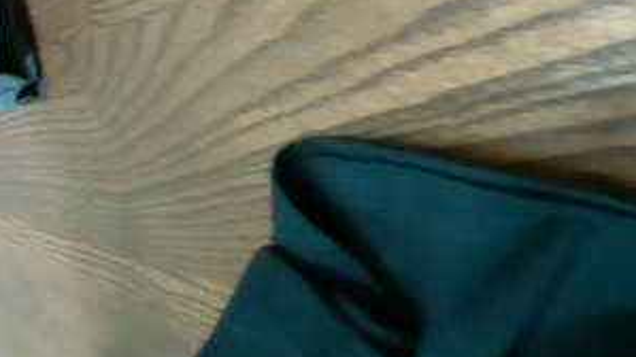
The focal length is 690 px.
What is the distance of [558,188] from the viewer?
158mm

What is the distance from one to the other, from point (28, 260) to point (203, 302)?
313 millimetres

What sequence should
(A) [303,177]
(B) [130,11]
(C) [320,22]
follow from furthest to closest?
(B) [130,11], (A) [303,177], (C) [320,22]

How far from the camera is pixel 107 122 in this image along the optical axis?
36.8 centimetres

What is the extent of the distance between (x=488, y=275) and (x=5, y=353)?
2.460 ft

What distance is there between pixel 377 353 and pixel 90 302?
31.7 cm

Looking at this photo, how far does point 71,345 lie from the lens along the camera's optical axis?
0.56 meters

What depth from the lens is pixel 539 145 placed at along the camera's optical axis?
16.2cm

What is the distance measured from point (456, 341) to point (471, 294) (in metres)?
0.02

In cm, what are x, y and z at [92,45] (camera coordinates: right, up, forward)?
(-11.1, 6.5, 35.4)

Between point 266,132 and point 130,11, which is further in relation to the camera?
point 130,11

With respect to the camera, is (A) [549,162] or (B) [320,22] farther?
(B) [320,22]

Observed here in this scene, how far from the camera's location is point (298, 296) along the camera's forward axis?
24.7 centimetres

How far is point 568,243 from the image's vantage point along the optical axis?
0.16 meters

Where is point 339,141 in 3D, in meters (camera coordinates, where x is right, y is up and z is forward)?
(0.007, 0.011, 0.218)

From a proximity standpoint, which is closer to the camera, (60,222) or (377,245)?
(377,245)

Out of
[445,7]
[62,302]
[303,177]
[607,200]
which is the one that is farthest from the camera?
[62,302]

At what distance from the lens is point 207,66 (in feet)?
0.89

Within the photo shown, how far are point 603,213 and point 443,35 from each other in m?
0.06

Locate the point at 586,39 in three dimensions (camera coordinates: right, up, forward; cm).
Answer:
(5.7, 3.0, 14.5)

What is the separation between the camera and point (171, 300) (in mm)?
369

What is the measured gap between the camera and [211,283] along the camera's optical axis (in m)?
0.32

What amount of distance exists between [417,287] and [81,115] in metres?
0.25
